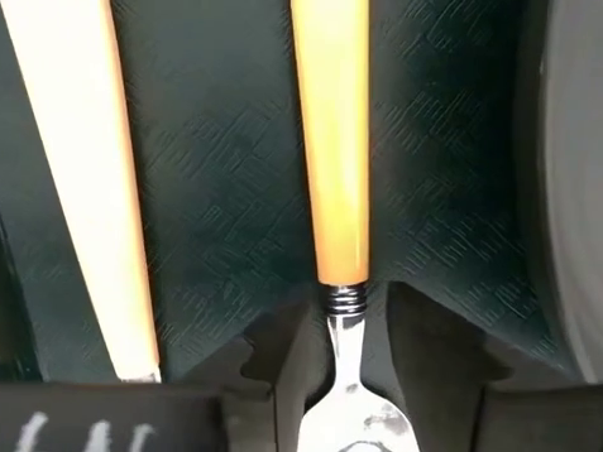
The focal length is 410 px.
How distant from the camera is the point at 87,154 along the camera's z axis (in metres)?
0.090

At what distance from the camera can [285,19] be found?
0.318 ft

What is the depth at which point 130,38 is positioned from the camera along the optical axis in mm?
95

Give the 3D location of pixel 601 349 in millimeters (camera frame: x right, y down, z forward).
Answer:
(94, 39, 126)

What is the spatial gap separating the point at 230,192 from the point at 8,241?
56 mm

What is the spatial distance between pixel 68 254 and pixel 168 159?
0.035 metres

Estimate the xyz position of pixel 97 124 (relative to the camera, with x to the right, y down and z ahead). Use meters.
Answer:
(-0.044, -0.022, 0.089)

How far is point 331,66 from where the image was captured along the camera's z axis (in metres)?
0.086

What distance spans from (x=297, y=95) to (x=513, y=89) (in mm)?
58

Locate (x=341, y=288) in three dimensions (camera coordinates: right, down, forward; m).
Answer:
(0.010, 0.016, 0.104)

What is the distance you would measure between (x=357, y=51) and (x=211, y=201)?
0.051 m

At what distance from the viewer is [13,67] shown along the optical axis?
91 millimetres

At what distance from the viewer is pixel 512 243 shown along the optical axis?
0.386 feet

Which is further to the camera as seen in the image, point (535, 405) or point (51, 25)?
point (51, 25)

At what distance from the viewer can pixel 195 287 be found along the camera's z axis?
0.111m

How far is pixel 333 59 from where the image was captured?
0.282ft

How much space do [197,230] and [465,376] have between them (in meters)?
0.073

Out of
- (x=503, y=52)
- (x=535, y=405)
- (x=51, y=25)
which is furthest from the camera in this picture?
(x=503, y=52)

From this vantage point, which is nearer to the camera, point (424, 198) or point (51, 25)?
point (51, 25)

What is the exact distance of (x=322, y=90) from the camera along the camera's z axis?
8.8cm

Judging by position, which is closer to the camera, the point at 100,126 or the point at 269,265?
the point at 100,126

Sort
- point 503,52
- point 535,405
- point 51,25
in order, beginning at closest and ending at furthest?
1. point 535,405
2. point 51,25
3. point 503,52
